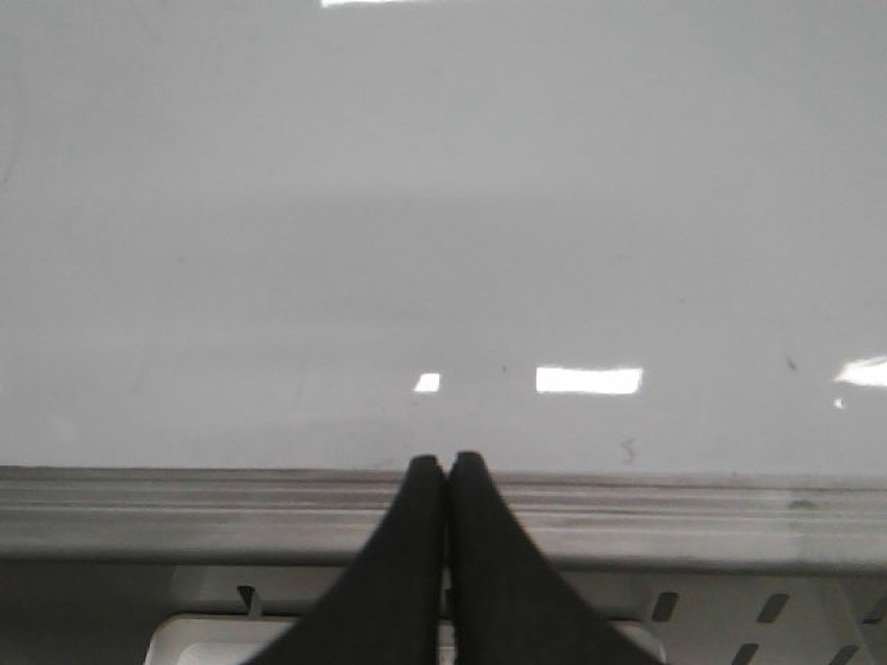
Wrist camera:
Is the edge strip @ <695, 511> on the gripper's line, within 40 mm? True or false?
=> false
I want to know how far the edge strip @ <695, 511> is from the camera.
=> It's about 147 mm away.
